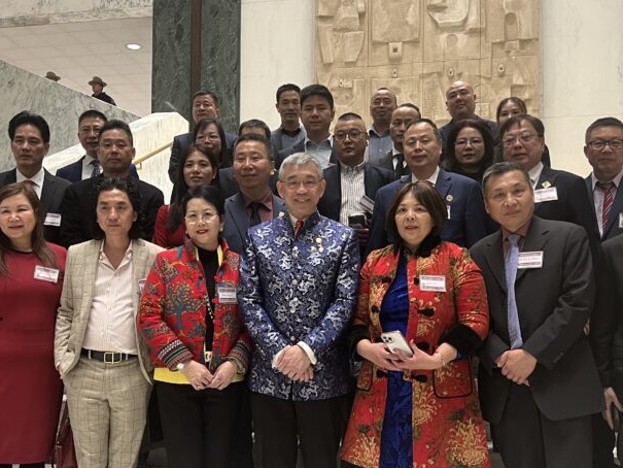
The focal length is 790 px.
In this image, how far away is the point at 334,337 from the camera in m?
2.99

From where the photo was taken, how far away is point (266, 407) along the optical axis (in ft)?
10.1

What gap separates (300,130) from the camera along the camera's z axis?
219 inches

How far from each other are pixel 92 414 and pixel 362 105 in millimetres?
5612

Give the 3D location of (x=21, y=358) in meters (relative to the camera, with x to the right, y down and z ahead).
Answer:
(-1.22, 0.52, 3.25)

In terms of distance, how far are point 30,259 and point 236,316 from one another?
95 centimetres

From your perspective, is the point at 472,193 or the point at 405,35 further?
the point at 405,35

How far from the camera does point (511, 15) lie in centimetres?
808

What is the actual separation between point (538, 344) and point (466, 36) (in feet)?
19.1

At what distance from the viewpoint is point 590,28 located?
8.04 metres

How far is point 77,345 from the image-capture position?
3.22 meters

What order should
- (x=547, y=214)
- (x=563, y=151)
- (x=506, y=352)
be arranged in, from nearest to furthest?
(x=506, y=352) < (x=547, y=214) < (x=563, y=151)

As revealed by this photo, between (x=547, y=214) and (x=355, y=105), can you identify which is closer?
(x=547, y=214)

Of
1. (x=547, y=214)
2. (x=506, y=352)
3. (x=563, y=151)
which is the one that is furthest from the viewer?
(x=563, y=151)

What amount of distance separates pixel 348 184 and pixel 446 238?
0.85 metres

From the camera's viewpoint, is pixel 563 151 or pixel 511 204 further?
pixel 563 151

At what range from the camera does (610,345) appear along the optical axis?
116 inches

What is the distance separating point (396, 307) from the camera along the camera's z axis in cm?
303

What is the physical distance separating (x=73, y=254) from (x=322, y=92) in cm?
218

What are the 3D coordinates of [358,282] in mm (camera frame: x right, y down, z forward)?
(189, 197, 3146)

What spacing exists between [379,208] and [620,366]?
1.22 metres

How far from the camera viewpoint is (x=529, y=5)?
807 cm

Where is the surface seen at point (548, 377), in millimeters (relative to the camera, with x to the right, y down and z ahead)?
(861, 524, 2865)
